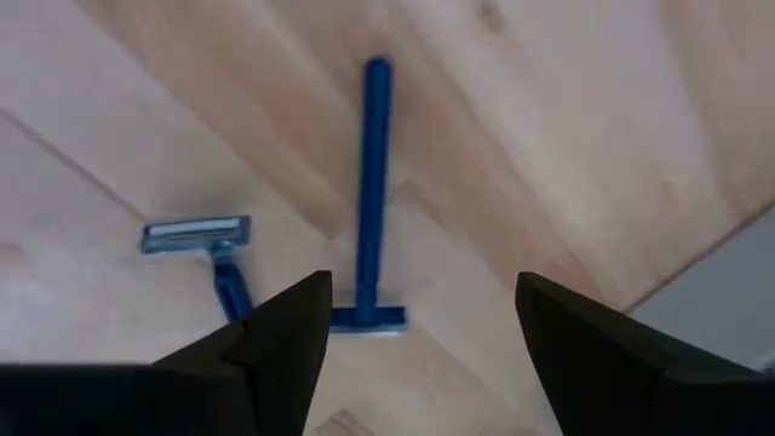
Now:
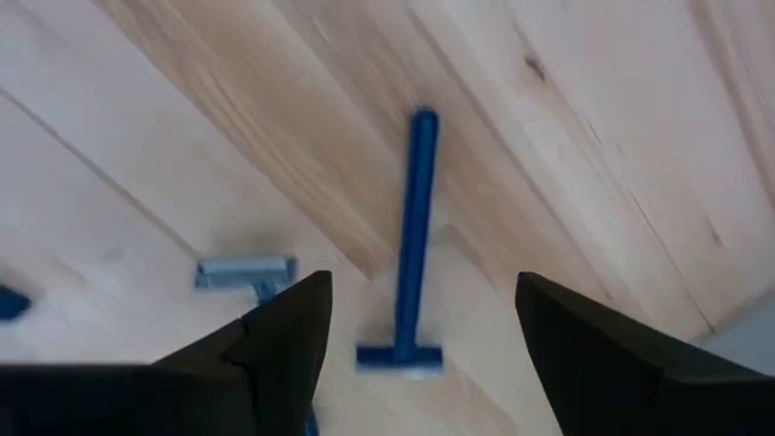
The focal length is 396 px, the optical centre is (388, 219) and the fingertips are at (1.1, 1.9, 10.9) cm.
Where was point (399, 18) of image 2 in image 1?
out of view
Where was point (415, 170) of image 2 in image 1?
[371, 125]
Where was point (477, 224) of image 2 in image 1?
[436, 178]
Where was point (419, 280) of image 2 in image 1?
[378, 240]
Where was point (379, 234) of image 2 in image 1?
[336, 191]
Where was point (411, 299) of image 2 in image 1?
[370, 260]
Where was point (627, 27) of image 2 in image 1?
out of view
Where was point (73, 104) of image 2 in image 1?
out of view
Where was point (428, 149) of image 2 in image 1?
[382, 101]
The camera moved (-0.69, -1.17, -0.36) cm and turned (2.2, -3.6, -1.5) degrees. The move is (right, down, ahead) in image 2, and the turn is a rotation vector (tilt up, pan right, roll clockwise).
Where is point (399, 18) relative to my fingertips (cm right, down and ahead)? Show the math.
Match in image 1: out of view, so can't triangulate
Depth by eye ≈ 13.2 cm
Right of the camera = (x - centre x) * depth / focal length = (399 - 388) * 13.2 / 396 = 0.4 cm
Down from the camera = (y - centre y) * depth / focal length = (18 - 219) * 13.2 / 396 = -6.7 cm
Offset = (right, down, depth) - fingertips = (0.4, -6.7, 13.2) - (1.1, 1.9, 10.9) = (-0.7, -8.6, 2.3) cm
Between the fingers? no
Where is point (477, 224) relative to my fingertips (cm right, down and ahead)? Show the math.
Match in image 1: (436, 178)
Lens distortion: small
Without the rotation = (436, 178) rotated by (-2.2, 3.6, 1.5) degrees = (462, 195)
Shift in y = 195 - 224 = -29 px
Pixels from centre = 195 - 219 = -24 px
Depth = (focal length * move down - pixels from centre * move ahead) / shift = (396 * (-1.17) - (-24) * (-0.36)) / (-29) = (-463.32 - 8.64) / (-29) = -471.96 / (-29) = 16.3 cm
Right of the camera = (x - centre x) * depth / focal length = (477 - 388) * 16.3 / 396 = 3.7 cm
Down from the camera = (y - centre y) * depth / focal length = (224 - 219) * 16.3 / 396 = 0.2 cm
Offset = (right, down, depth) - fingertips = (3.7, 0.2, 16.3) - (1.1, 1.9, 10.9) = (2.6, -1.7, 5.4) cm
Between the fingers? no
